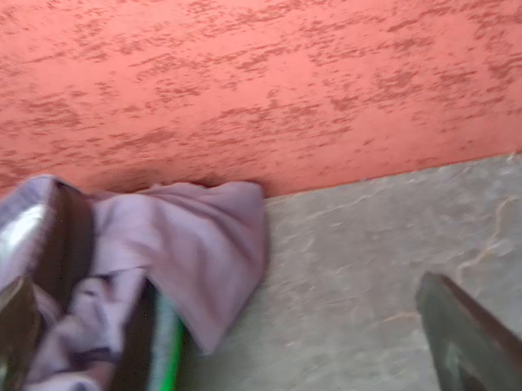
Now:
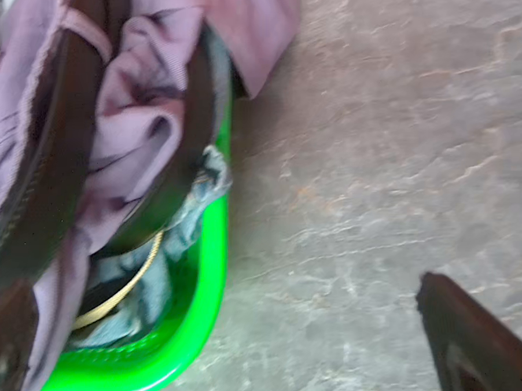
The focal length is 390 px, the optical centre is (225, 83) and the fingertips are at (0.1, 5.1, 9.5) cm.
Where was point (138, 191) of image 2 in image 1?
out of view
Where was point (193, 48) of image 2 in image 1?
[132, 308]
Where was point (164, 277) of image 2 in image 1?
out of view
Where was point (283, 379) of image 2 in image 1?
out of view
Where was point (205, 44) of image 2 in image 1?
[151, 300]
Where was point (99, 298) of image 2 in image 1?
out of view
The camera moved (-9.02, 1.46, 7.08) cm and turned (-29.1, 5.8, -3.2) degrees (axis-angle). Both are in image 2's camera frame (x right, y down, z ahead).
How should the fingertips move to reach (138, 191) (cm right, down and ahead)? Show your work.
Same point in image 1: out of view, so can't triangulate
Estimated depth: about 23.6 cm
Right of the camera: about -5.3 cm
Down from the camera: about 6.1 cm
Offset = (right, down, depth) - fingertips = (-5.3, 6.1, 23.6) - (0.1, 5.1, 9.5) = (-5.4, 1.0, 14.1) cm
Between the fingers? no
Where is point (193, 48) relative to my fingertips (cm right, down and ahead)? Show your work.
Same point in image 1: (132, 308)
Lens distortion: small
With the camera's turn undone = (132, 308) rotated by (29.1, -5.8, 3.2) degrees = (98, 86)
Parallax in x = 98 - 193 = -95 px
Pixels from centre = 98 - 225 = -127 px
Depth = (focal length * move right - pixels from centre * move ahead) / parallax = (390 * (-9.02) - (-127) * 7.08) / (-95) = (-3517.8 - (-899.16)) / (-95) = -2618.64 / (-95) = 27.6 cm
Right of the camera: about -2.3 cm
Down from the camera: about -2.3 cm
Offset = (right, down, depth) - fingertips = (-2.3, -2.3, 27.6) - (0.1, 5.1, 9.5) = (-2.4, -7.4, 18.1) cm
Between the fingers? no
